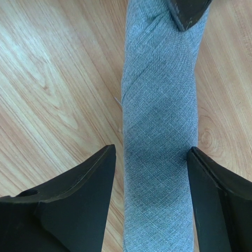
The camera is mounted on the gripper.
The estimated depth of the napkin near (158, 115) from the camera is 135 millimeters.
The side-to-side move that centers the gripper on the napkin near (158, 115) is 5 millimeters right.
